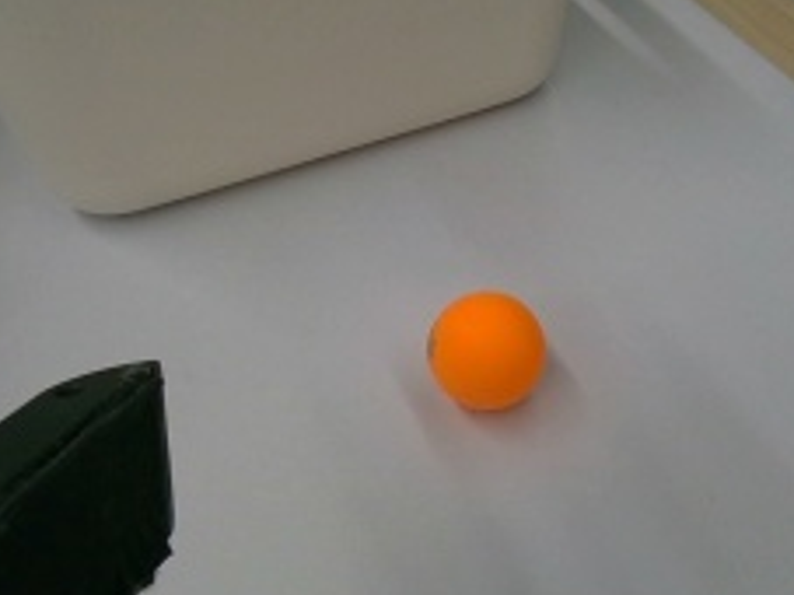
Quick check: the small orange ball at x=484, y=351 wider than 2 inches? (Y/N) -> N.
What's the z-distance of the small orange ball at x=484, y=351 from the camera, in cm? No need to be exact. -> 24 centimetres.
